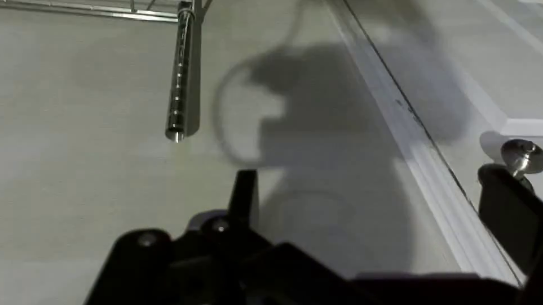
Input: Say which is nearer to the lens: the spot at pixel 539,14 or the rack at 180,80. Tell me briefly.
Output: The rack at 180,80.
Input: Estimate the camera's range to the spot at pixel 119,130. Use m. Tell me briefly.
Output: Around 0.472 m.
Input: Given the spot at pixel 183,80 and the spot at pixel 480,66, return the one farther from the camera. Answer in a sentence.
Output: The more distant is the spot at pixel 480,66.
